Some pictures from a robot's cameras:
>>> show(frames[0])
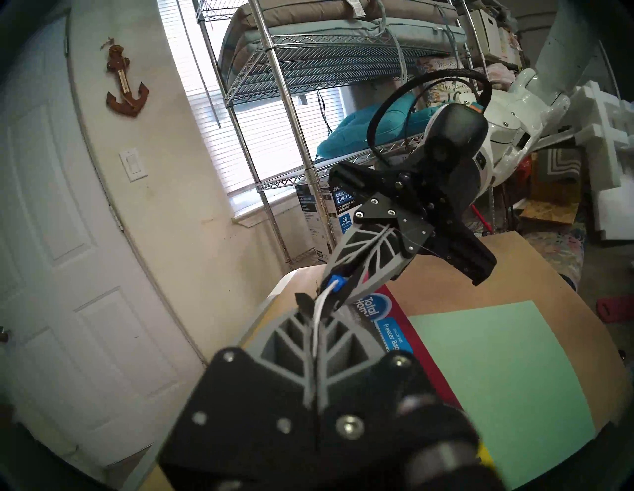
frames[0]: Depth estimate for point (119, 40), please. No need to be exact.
0.67 meters
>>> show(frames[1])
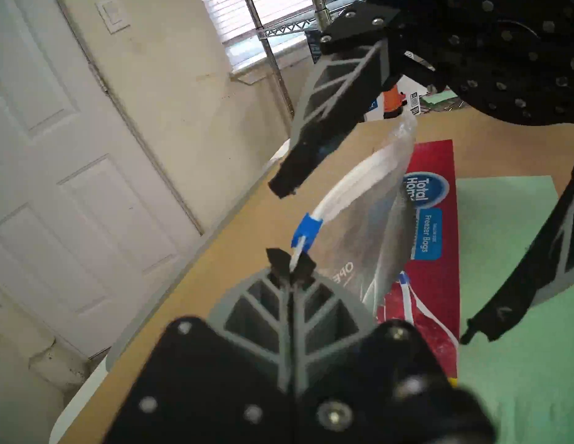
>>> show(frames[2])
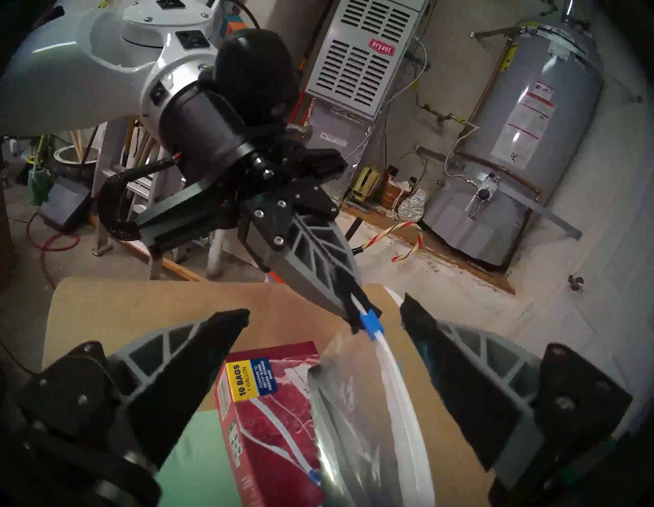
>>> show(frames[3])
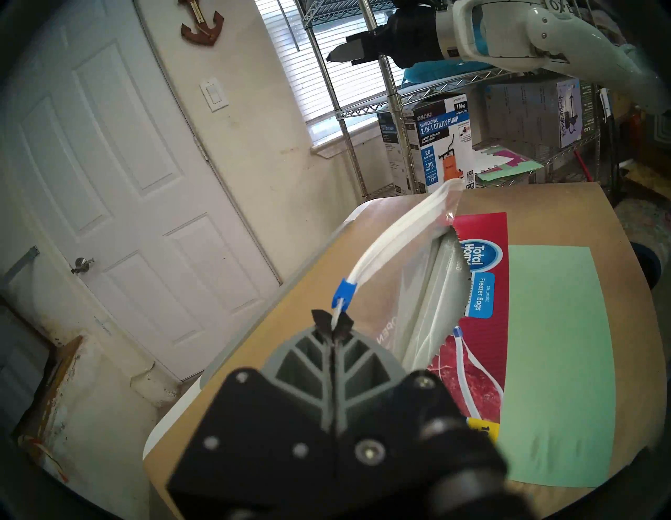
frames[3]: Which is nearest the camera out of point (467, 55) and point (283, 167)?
point (467, 55)
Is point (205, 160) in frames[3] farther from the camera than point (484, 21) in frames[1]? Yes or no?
yes
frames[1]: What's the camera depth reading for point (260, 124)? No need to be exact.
1.16 meters
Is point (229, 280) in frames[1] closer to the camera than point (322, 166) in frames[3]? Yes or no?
yes
